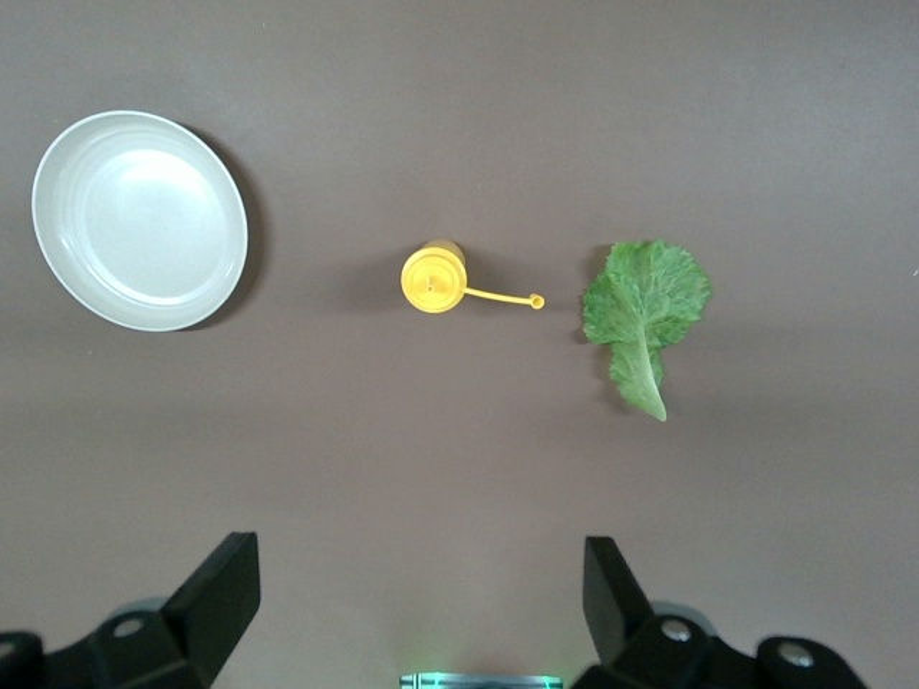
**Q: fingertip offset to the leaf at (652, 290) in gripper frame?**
Move 19.3 centimeters to the right, 7.1 centimeters up and 36.9 centimeters forward.

